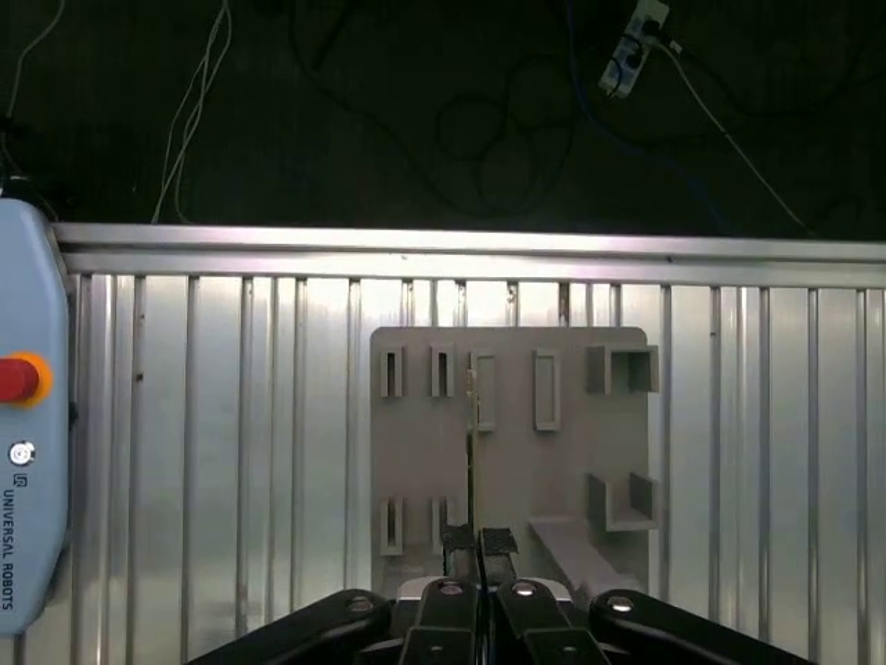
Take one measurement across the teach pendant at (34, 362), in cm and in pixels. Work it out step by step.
Actual span ≈ 28.1 cm
Endpoints: (34, 208), (34, 619)
Span in pixels = 619 - 208 = 411 px
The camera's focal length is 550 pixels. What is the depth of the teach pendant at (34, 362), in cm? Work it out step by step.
Depth = focal length · actual span / span in pixels = 550 · 28.1 / 411 = 37.6 cm
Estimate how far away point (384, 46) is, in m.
1.251
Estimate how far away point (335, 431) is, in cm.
40.9
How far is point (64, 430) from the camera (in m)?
0.373
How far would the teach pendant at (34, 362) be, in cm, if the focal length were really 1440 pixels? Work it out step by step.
Depth = focal length · actual span / span in pixels = 1440 · 28.1 / 411 = 98.5 cm
